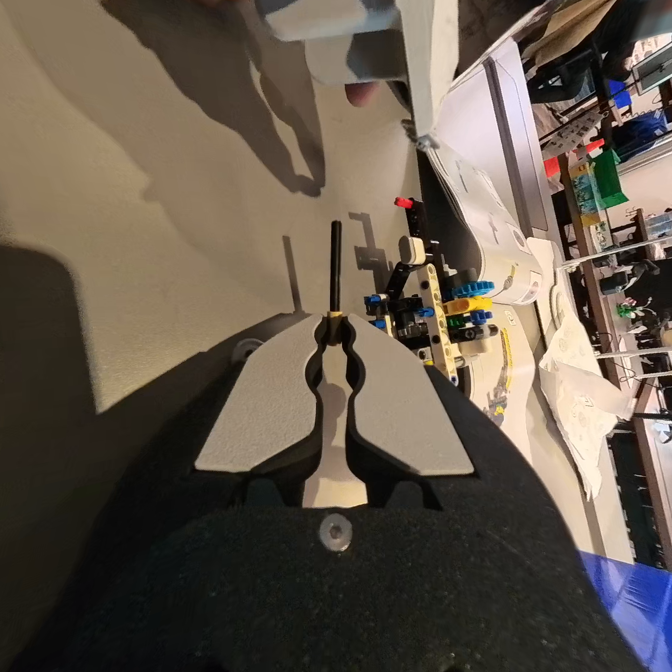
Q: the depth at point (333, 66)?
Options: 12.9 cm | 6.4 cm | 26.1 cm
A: 12.9 cm
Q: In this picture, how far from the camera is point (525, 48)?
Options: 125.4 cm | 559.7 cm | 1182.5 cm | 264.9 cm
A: 264.9 cm
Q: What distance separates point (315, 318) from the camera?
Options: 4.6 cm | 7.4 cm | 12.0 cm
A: 12.0 cm
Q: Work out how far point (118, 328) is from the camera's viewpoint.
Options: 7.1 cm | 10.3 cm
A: 10.3 cm
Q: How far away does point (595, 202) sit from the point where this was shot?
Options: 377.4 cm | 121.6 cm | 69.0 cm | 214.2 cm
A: 121.6 cm
